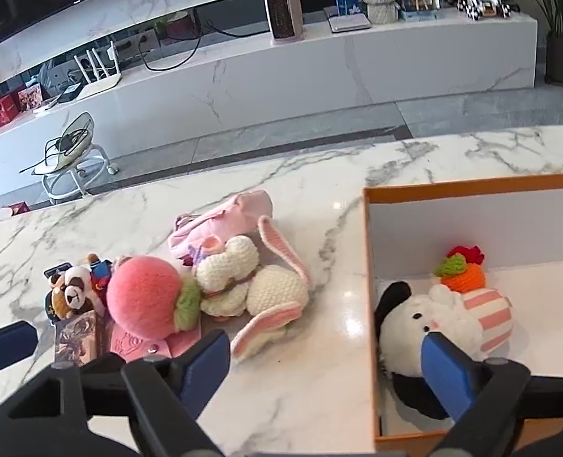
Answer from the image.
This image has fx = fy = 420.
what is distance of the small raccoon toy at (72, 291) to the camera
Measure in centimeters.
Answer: It's about 42.6 cm away.
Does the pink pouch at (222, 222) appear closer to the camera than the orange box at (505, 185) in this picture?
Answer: No
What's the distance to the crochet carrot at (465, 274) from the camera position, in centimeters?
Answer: Approximately 34.2 cm.
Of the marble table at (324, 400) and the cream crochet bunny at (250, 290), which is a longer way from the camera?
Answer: Probably the cream crochet bunny.
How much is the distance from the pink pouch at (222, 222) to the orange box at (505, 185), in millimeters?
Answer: Estimated: 270 mm.
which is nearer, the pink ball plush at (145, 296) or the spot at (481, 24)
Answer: The pink ball plush at (145, 296) is closest.
